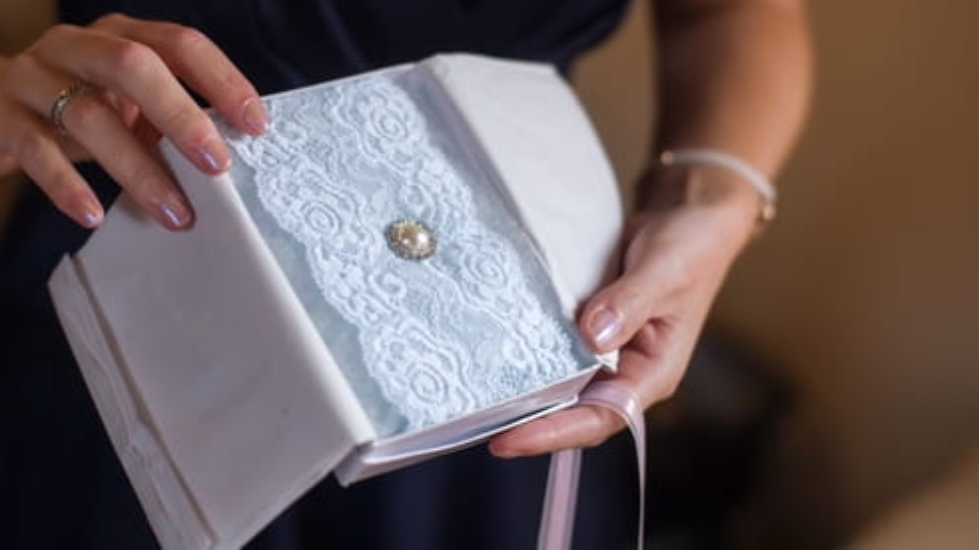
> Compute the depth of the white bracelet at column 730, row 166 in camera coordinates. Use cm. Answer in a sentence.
I'd say 79.0 centimeters.
